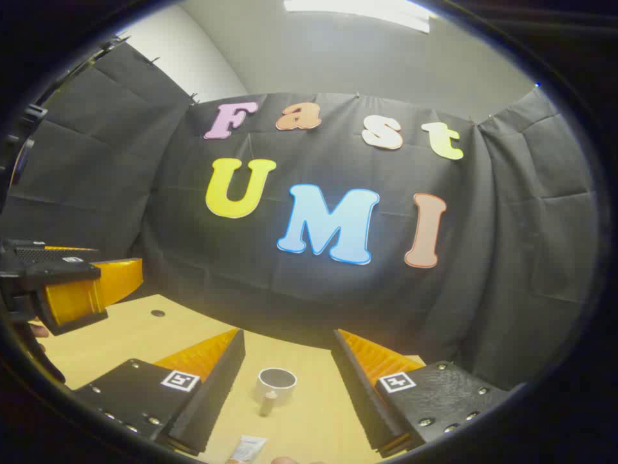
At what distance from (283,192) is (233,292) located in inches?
19.67

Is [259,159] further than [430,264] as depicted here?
Yes

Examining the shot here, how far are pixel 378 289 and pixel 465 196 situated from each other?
1.928ft

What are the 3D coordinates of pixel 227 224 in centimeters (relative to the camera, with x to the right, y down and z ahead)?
(-33.4, -3.6, 80.1)

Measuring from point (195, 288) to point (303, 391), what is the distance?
2.161ft

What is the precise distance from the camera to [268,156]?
0.854 meters

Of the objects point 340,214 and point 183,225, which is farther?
point 183,225

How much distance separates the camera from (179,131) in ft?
3.028

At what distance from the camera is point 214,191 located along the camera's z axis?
837mm

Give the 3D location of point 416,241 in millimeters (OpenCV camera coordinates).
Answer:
(389, 35, 674)

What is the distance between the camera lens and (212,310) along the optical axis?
740 mm

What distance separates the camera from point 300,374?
432 millimetres

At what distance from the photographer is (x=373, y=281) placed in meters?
0.681

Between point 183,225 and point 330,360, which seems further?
point 183,225

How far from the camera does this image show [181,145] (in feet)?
2.997

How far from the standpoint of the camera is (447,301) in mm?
624

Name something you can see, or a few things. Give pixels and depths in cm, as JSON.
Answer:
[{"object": "light wooden bench", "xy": [137, 336], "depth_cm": 34.9}, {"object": "small grey cup", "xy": [275, 381], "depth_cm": 33.3}]

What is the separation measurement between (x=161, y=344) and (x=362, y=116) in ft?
4.267
